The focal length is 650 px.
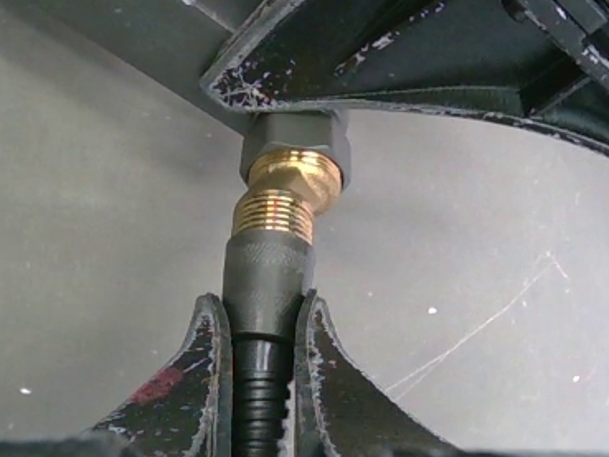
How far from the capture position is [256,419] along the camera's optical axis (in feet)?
0.421

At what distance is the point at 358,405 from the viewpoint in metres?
0.088

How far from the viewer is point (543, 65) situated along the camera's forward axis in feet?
0.506

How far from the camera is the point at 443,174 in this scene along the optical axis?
35.8 cm

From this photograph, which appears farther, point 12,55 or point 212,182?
point 212,182

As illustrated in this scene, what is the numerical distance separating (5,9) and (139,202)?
0.070 meters

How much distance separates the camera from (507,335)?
0.390 meters

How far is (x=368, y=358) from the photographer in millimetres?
290

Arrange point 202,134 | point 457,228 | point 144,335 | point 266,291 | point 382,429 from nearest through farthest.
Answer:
point 382,429 → point 266,291 → point 144,335 → point 202,134 → point 457,228

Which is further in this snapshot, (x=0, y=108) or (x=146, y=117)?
(x=146, y=117)

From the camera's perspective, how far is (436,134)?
0.358 metres

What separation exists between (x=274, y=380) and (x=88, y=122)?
11.3cm

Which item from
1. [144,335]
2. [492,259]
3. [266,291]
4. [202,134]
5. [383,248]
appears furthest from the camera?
[492,259]

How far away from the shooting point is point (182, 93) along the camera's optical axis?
0.180m

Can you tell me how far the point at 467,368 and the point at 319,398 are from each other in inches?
11.10

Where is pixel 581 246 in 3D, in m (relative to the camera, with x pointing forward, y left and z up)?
(0.498, -0.212, -0.014)

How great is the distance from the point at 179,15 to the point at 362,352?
0.177 meters

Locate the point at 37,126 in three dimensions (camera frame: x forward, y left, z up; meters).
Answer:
(0.189, 0.079, 0.030)

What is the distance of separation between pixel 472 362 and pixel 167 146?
219 millimetres

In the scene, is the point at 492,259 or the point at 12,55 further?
the point at 492,259

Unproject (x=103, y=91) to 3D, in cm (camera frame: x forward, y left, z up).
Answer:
(20.7, 6.5, 4.4)

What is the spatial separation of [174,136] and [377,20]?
100 millimetres

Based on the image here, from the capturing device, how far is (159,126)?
0.222 m
